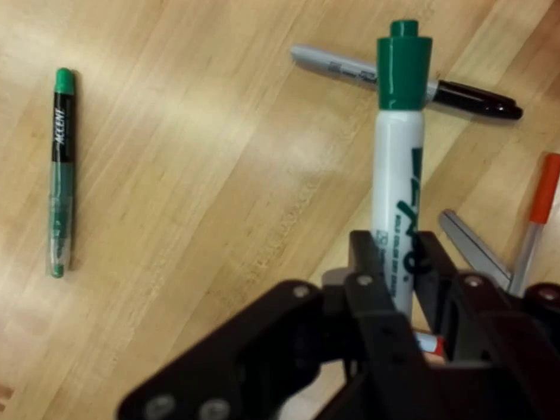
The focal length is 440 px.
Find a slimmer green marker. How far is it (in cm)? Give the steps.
Location: (62, 174)
Edge pixels: (58, 277), (66, 69)
Size in the image = sqrt((66 - 58)^2 + (277 - 69)^2) = 208 px
Real size: about 13.3 cm
Distance = focal length * real size / size in the image = 440 * 13.3 / 208 = 28.1 cm
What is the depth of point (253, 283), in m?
0.286
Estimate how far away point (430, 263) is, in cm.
14.6
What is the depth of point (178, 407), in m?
0.080
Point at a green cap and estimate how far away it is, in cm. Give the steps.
Location: (402, 48)
Edge pixels: (377, 65), (428, 65)
Size in the image = 428 - 377 = 51 px
Real size: about 1.7 cm
Distance = focal length * real size / size in the image = 440 * 1.7 / 51 = 14.7 cm
